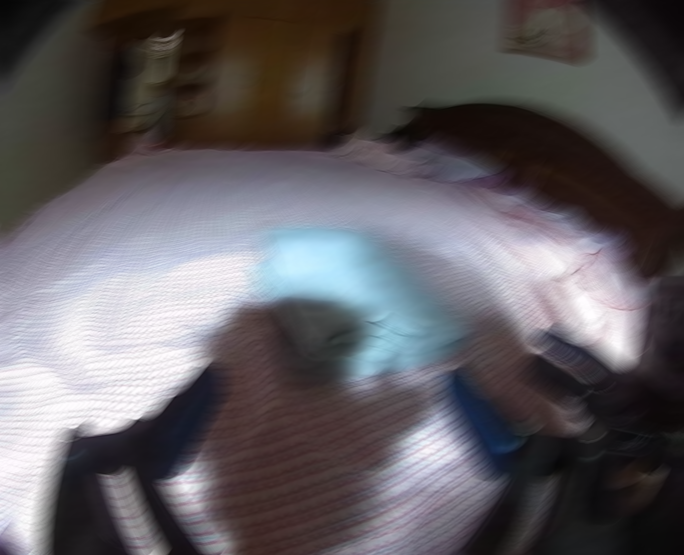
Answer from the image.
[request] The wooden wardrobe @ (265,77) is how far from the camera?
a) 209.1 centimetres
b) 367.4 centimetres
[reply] a) 209.1 centimetres
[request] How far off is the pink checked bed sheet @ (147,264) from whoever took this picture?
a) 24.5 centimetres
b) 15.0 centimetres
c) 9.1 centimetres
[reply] a) 24.5 centimetres
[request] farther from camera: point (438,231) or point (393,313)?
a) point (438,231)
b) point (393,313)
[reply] a) point (438,231)
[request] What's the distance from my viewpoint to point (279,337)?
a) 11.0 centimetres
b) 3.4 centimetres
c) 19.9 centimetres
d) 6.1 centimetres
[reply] c) 19.9 centimetres
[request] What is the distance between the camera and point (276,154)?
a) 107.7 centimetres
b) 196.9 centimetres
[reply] a) 107.7 centimetres
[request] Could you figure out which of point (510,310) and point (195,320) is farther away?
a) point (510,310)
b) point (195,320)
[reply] a) point (510,310)
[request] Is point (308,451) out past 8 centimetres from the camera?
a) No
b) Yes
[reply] b) Yes
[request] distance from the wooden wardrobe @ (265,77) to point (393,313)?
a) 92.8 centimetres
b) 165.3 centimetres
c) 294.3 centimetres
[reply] c) 294.3 centimetres
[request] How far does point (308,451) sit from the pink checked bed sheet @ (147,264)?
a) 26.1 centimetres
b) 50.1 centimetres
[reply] a) 26.1 centimetres
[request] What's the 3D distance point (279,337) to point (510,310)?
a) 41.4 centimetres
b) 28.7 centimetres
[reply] b) 28.7 centimetres
